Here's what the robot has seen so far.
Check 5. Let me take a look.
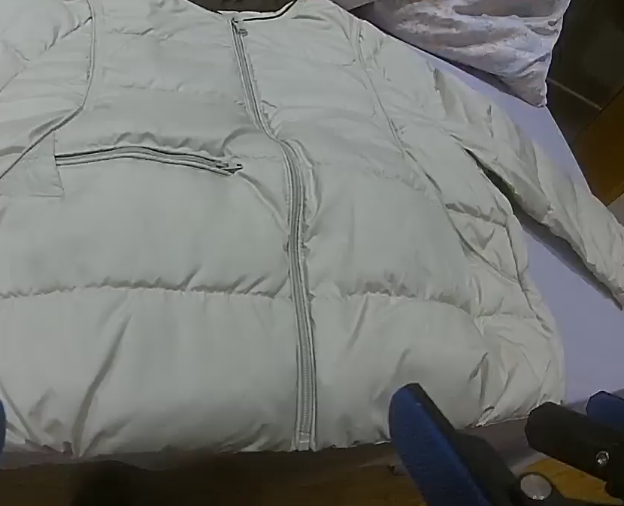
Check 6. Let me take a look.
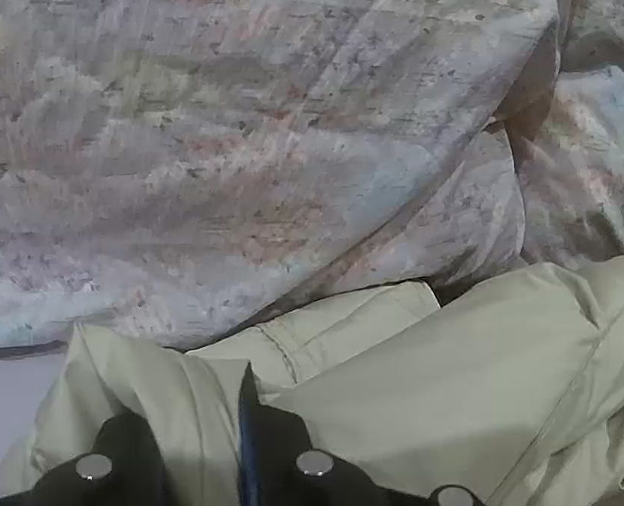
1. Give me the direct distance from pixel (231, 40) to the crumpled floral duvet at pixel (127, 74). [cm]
4.3
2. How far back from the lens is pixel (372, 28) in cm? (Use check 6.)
18.3
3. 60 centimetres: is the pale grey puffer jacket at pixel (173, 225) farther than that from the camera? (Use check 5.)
No
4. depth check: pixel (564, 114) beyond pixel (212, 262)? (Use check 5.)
Yes
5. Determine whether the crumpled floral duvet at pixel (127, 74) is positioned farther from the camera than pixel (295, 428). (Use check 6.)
Yes
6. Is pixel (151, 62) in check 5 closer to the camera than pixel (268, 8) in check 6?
No
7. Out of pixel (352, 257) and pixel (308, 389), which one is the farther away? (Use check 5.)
pixel (352, 257)
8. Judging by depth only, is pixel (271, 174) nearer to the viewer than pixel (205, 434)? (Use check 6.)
No
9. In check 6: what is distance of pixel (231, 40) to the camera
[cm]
16.6
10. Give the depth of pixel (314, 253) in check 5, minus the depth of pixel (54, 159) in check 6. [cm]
14.4
